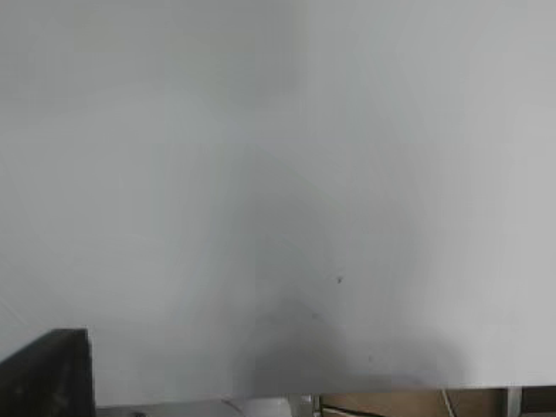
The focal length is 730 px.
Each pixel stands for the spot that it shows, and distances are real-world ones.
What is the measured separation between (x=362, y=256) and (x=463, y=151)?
63 millimetres

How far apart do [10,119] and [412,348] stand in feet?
0.642

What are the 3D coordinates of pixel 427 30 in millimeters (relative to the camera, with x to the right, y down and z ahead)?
(57, -68, 270)

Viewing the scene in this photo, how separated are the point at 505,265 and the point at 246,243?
114mm

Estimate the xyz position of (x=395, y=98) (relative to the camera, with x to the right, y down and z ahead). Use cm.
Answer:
(4.6, -4.3, 28.3)

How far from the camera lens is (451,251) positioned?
31.2 centimetres

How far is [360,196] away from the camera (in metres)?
0.303

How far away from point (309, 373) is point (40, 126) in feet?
0.521

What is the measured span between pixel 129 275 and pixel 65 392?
21.3cm

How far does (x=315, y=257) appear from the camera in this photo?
31.6cm

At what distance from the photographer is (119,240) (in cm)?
31.6

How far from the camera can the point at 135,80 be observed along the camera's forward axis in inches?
11.13

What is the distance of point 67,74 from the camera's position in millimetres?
284

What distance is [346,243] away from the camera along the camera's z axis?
12.30 inches

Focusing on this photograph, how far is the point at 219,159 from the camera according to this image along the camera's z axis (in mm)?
297

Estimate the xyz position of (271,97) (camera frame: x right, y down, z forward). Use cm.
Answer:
(-0.2, -4.3, 28.3)

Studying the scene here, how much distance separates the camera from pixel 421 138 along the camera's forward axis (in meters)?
0.290
